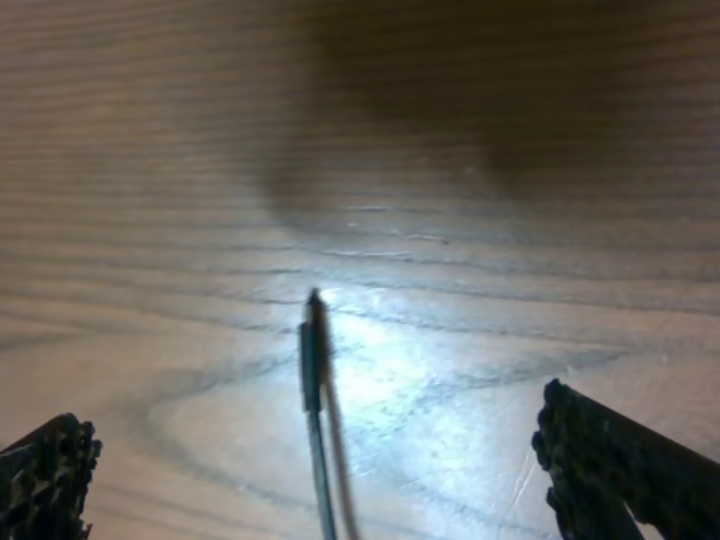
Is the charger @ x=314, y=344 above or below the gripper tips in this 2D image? above
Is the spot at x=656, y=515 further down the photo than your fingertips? yes
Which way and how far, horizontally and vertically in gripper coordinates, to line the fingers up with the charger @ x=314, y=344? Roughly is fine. right by 0.01 m, then down by 0.02 m
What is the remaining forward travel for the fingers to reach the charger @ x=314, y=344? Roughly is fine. 0.07 m
